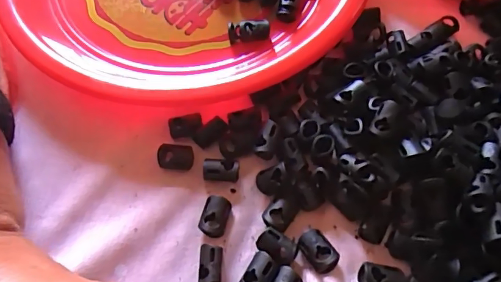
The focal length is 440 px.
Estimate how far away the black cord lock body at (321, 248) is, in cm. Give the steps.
Edges: (302, 233), (333, 269)
Real size ~ 2.4 cm
Apparent size = sqrt((333 - 302)**2 + (269 - 233)**2) = 48 px
Depth = focal length * real size / apparent size = 440 * 2.4 / 48 = 22.0 cm
